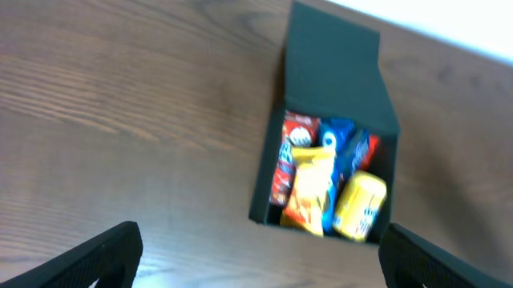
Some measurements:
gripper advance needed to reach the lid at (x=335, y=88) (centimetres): 35.2
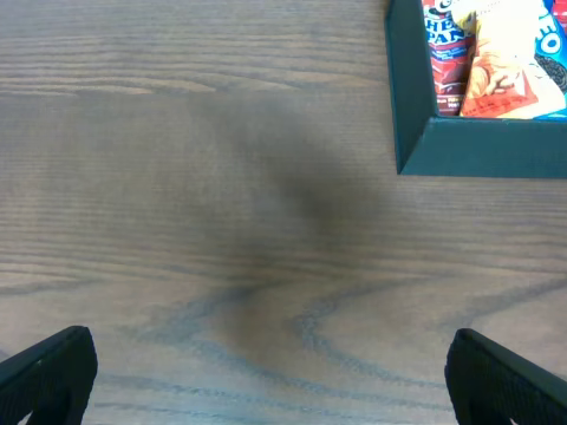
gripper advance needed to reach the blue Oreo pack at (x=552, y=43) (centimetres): 22.8
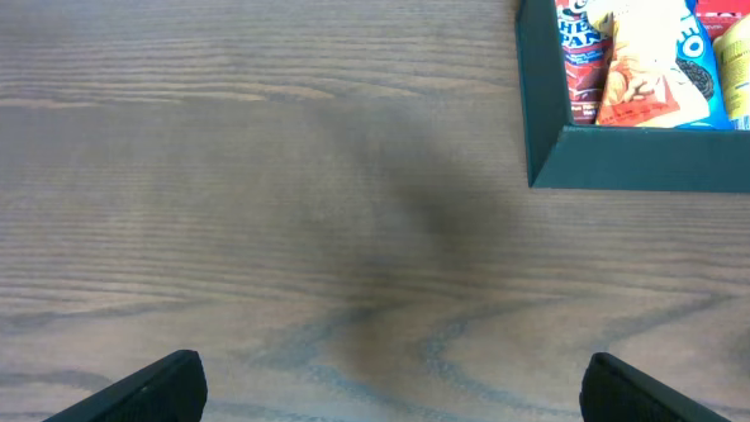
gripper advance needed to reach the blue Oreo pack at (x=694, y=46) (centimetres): 22.8
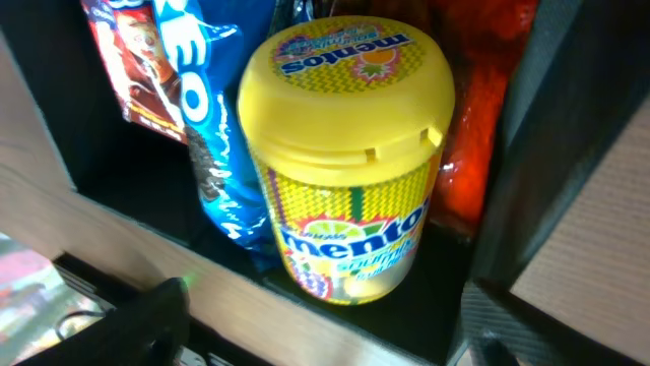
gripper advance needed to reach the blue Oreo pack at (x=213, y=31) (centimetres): 2.5
